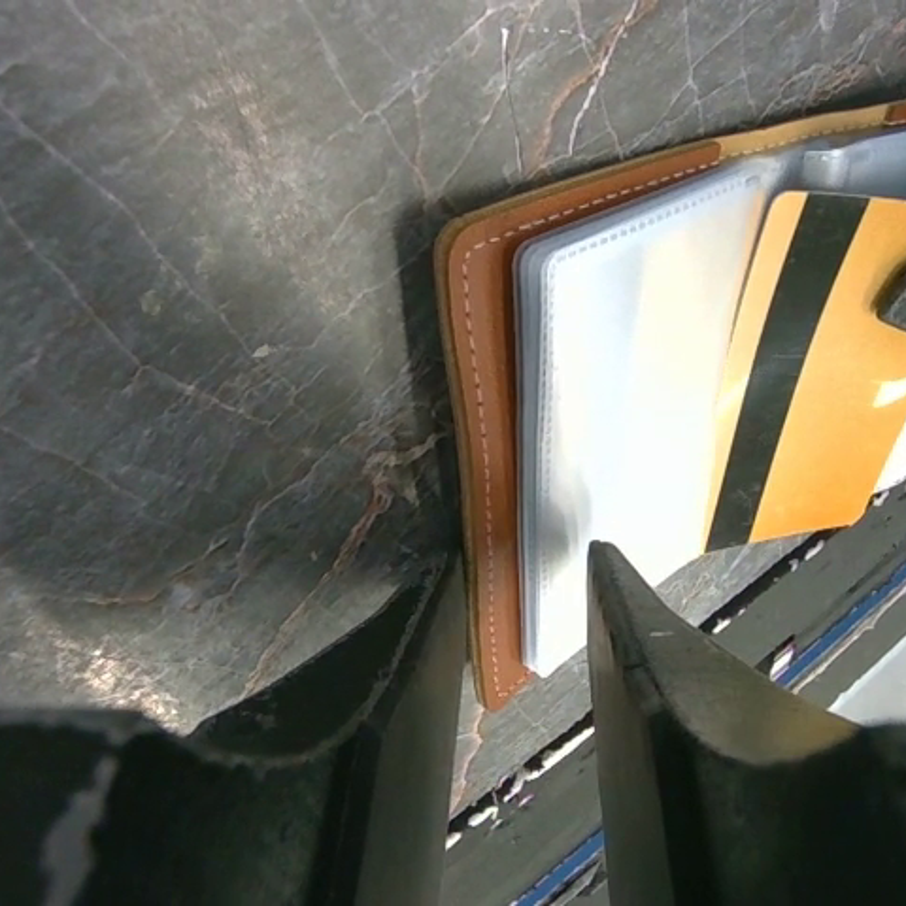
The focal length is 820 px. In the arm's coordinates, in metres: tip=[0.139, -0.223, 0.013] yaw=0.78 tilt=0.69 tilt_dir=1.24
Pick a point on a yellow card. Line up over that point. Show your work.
Yellow card: pixel (833, 378)
Going straight down, the gripper lands at: (521, 557)
Offset right in the image ~ 0.082 m
Offset up in the image ~ 0.012 m
Image right, in the arm's axes = (cos(yaw), sin(yaw)) = (cos(0.78), sin(0.78)) = (0.711, 0.703)
Image up, in the arm's axes = (-sin(yaw), cos(yaw)) = (-0.703, 0.711)
Move = offset right * image right + offset up * image up = 0.082 * (0.711, 0.703) + 0.012 * (-0.703, 0.711) = (0.050, 0.066) m
Goal = tip + move = (0.139, -0.223) + (0.050, 0.066) = (0.189, -0.157) m
Distance to move = sqrt(0.050**2 + 0.066**2) = 0.083 m
Lined up before moving (within 0.02 m)? 0.083 >= 0.02, so no
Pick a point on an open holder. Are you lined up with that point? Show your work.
Open holder: pixel (484, 416)
Going straight down, the gripper lands at: (521, 557)
Offset right in the image ~ -0.007 m
Offset up in the image ~ 0.032 m
Image right, in the arm's axes = (cos(yaw), sin(yaw)) = (cos(0.78), sin(0.78)) = (0.711, 0.703)
Image up, in the arm's axes = (-sin(yaw), cos(yaw)) = (-0.703, 0.711)
Move = offset right * image right + offset up * image up = -0.007 * (0.711, 0.703) + 0.032 * (-0.703, 0.711) = (-0.027, 0.018) m
Goal = tip + move = (0.139, -0.223) + (-0.027, 0.018) = (0.112, -0.205) m
Distance to move = sqrt((-0.027)**2 + 0.018**2) = 0.032 m
Lined up (within 0.02 m)? 0.032 >= 0.02, so no
